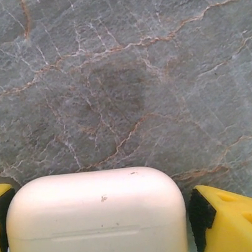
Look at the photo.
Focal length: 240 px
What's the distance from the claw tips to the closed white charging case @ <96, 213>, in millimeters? 22 millimeters.
